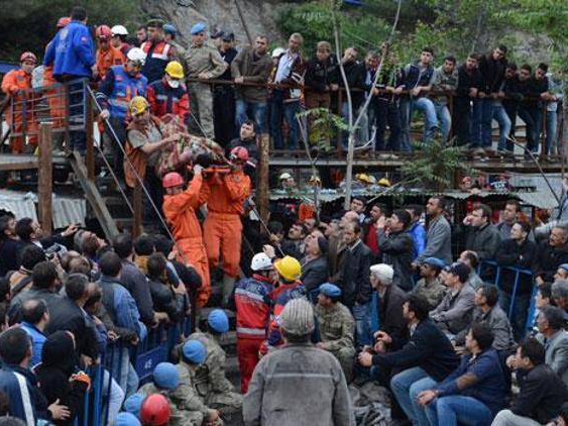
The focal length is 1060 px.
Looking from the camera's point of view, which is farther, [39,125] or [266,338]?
[39,125]

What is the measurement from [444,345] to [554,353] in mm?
1100

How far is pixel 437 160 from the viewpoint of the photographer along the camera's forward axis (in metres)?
16.0

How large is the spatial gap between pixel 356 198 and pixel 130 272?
5886 millimetres

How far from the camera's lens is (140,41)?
15.8 metres

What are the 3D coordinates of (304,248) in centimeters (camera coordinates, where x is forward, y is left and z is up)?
(1335, -25, -45)

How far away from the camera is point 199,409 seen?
31.1ft

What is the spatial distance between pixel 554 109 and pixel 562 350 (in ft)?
30.6

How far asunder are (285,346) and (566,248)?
6.83m

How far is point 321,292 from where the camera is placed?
11.1 m

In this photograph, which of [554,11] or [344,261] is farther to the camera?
[554,11]

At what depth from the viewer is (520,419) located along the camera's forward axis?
8632mm

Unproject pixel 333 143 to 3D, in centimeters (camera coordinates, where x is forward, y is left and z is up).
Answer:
(1658, -77, 108)

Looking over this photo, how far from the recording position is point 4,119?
1882 cm

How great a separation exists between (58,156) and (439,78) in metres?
6.37

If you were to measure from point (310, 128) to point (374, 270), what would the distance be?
5.28 metres

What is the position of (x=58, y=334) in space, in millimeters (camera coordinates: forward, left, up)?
(7281, 1539, -828)

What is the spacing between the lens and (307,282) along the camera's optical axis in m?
12.2

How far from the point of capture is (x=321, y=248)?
40.3 feet

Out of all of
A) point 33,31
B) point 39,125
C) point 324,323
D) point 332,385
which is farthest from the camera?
point 33,31

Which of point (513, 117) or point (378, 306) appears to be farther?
point (513, 117)

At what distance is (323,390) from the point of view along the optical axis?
259 inches

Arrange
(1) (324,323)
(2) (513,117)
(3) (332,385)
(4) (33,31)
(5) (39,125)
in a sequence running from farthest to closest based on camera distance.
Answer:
(4) (33,31), (2) (513,117), (5) (39,125), (1) (324,323), (3) (332,385)
